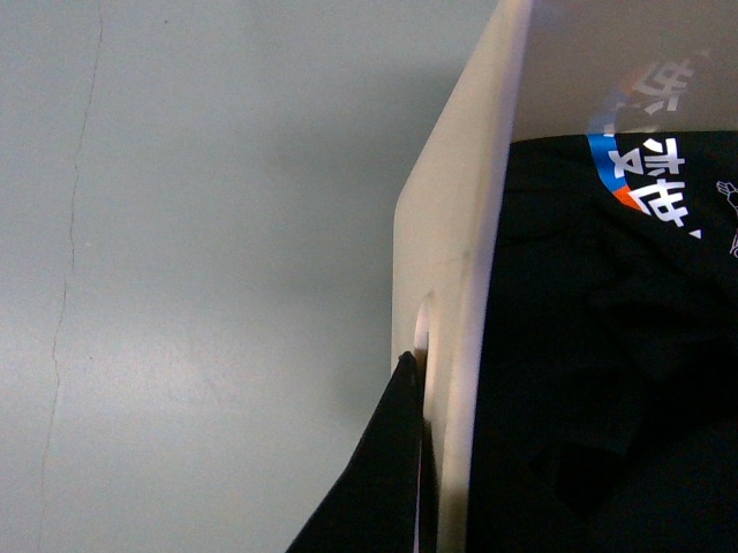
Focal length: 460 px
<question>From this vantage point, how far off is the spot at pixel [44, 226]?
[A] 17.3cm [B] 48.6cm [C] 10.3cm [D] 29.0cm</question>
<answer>[D] 29.0cm</answer>
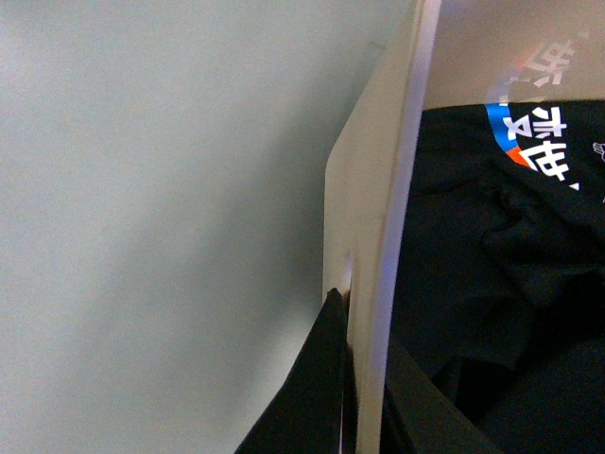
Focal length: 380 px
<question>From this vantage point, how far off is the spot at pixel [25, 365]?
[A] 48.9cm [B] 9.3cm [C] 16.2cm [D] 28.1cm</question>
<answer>[D] 28.1cm</answer>
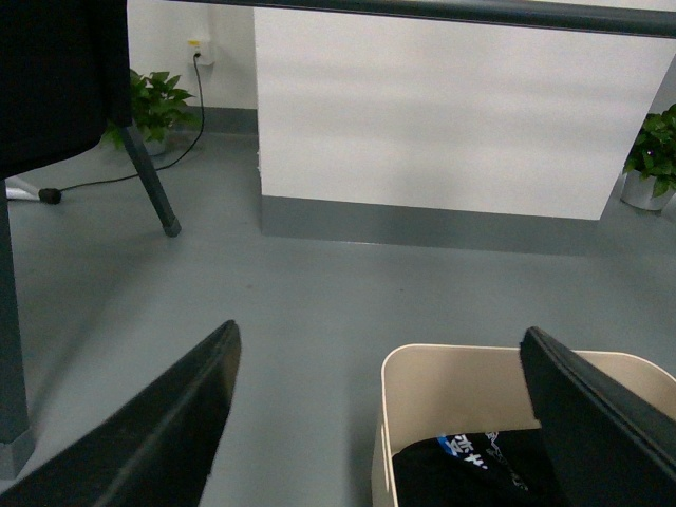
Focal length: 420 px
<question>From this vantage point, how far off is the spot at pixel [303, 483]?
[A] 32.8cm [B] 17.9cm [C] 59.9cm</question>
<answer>[C] 59.9cm</answer>
